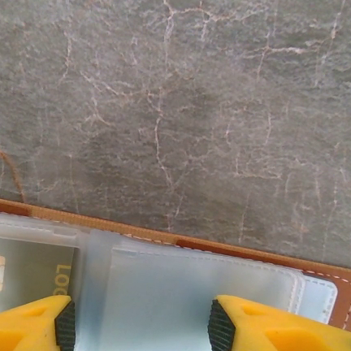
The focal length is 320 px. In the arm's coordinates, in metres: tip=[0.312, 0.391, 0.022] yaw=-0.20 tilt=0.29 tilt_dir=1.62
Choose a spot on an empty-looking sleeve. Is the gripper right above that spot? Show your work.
Empty-looking sleeve: pixel (197, 306)
Spot straight below the gripper: (144, 308)
Offset right in the image ≈ 0.016 m
Offset up in the image ≈ 0.002 m
Image right, in the arm's axes = (cos(yaw), sin(yaw)) = (cos(-0.20), sin(-0.20)) = (0.980, -0.199)
Image up, in the arm's axes = (-sin(yaw), cos(yaw)) = (0.199, 0.980)
Move = offset right · image right + offset up · image up = 0.016 · (0.980, -0.199) + 0.002 · (0.199, 0.980) = (0.016, -0.001) m
Goal = tip + move = (0.312, 0.391) + (0.016, -0.001) = (0.328, 0.390) m
Distance to move = √(0.016² + (-0.001)²) = 0.016 m
Lined up (within 0.02 m)? 0.016 < 0.02, so yes
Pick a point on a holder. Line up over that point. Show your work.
Holder: pixel (335, 281)
Spot straight below the gripper: (144, 308)
Offset right in the image ≈ 0.057 m
Offset up in the image ≈ 0.007 m
Image right, in the arm's axes = (cos(yaw), sin(yaw)) = (cos(-0.20), sin(-0.20)) = (0.980, -0.199)
Image up, in the arm's axes = (-sin(yaw), cos(yaw)) = (0.199, 0.980)
Move = offset right · image right + offset up · image up = 0.057 · (0.980, -0.199) + 0.007 · (0.199, 0.980) = (0.057, -0.004) m
Goal = tip + move = (0.312, 0.391) + (0.057, -0.004) = (0.369, 0.387) m
Distance to move = √(0.057² + (-0.004)²) = 0.057 m
Lined up before the move (within 0.02 m)? 0.057 ≥ 0.02, so no
